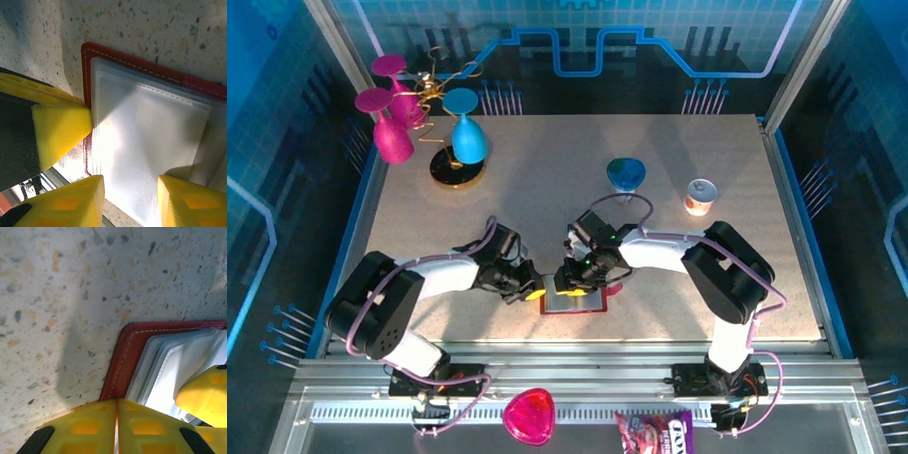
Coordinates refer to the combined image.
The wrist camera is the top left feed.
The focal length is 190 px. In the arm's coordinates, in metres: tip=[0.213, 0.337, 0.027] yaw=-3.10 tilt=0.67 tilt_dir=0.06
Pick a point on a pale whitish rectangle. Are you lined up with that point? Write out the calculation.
Pale whitish rectangle: at (151, 137)
Spot straight below the gripper: (141, 173)
Offset right in the picture: about 0.005 m
Offset up in the picture: about 0.025 m
Picture right, in the arm's axes = (cos(yaw), sin(yaw)) = (cos(-3.10), sin(-3.10)) = (-0.999, -0.042)
Picture up, in the arm's axes = (-sin(yaw), cos(yaw)) = (0.042, -0.999)
Move = offset right * picture right + offset up * picture up = 0.005 * (-0.999, -0.042) + 0.025 * (0.042, -0.999) = (-0.004, -0.025) m
Goal = tip + move = (0.213, 0.337) + (-0.004, -0.025) = (0.209, 0.312) m
Distance to move = sqrt((-0.004)^2 + (-0.025)^2) = 0.025 m
Lined up (within 0.02 m)? 0.025 >= 0.02, so no
